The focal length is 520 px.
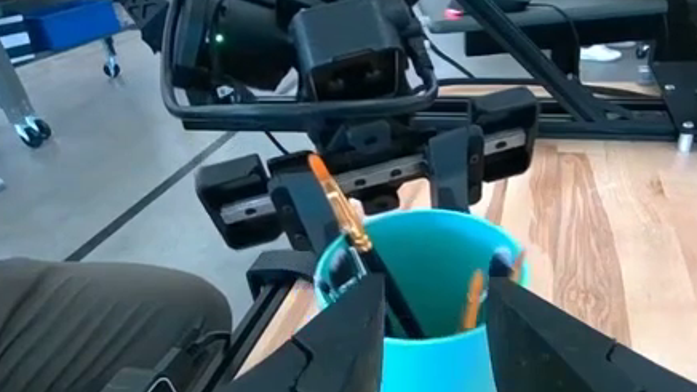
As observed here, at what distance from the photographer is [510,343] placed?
8.6 centimetres

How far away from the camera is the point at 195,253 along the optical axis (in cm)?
190.4

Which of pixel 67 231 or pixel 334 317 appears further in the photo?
pixel 67 231

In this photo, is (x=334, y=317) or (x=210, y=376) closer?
(x=334, y=317)

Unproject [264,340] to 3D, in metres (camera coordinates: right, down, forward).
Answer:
(-0.055, 0.096, 0.349)

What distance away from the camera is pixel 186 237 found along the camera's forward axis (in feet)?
6.595

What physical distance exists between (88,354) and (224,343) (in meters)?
0.348

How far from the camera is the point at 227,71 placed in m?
0.276

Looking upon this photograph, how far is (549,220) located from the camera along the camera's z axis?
0.418 m

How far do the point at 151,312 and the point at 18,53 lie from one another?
3264 mm

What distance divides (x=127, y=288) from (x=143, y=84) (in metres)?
3.569

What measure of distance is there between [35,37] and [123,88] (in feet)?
2.185

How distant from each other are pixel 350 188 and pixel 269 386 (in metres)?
0.209

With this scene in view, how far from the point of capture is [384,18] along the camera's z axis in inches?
9.26

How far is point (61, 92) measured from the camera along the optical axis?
3.956 m

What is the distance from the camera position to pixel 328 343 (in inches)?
2.90

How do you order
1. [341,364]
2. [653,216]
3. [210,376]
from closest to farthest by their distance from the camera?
1. [341,364]
2. [210,376]
3. [653,216]

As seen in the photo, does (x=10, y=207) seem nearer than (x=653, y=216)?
No

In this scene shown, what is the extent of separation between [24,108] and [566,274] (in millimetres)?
3294

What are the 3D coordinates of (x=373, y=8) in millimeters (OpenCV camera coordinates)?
(12, -84, 237)

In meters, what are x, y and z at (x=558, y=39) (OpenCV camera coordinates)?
(0.313, -0.233, 0.755)

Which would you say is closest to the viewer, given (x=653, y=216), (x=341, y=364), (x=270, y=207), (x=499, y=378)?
(x=341, y=364)

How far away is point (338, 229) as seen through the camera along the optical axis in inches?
9.76
